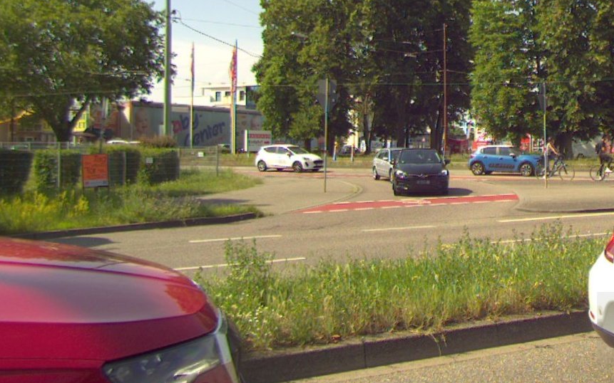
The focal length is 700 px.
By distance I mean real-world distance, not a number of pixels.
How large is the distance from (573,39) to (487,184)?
3525 centimetres

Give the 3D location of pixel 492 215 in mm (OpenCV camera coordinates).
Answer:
(3640, 486, 13598)

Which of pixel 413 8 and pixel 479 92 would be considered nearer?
pixel 479 92

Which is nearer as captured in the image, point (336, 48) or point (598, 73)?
point (598, 73)

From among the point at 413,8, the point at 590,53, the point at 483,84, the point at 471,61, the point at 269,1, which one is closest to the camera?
the point at 590,53

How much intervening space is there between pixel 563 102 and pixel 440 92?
18.8 metres

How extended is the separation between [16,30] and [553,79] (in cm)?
5674

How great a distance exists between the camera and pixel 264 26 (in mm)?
74977

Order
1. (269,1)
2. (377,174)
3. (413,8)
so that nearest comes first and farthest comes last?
(377,174) < (413,8) < (269,1)

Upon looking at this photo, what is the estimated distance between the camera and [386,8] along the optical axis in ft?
215

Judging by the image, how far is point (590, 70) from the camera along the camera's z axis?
167ft

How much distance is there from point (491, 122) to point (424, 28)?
549 inches

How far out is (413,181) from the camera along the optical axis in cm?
2175

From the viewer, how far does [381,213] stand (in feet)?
50.2

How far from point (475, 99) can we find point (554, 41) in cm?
877

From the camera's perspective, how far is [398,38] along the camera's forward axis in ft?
215

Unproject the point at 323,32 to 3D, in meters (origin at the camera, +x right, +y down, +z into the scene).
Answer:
(1.55, -14.44, 66.64)

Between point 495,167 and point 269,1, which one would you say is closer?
point 495,167

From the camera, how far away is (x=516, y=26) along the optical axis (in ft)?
188

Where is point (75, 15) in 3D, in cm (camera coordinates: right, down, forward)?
(-2515, -1910, 8453)

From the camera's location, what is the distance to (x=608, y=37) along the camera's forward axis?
176 ft

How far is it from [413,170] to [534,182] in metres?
5.20

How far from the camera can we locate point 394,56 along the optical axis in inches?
2619
